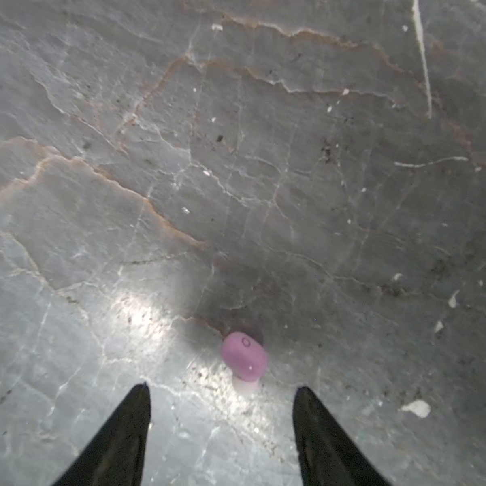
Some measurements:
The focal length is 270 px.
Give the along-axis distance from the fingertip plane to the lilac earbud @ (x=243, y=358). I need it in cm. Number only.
2.2
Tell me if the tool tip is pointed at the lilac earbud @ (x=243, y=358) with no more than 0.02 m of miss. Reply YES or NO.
YES
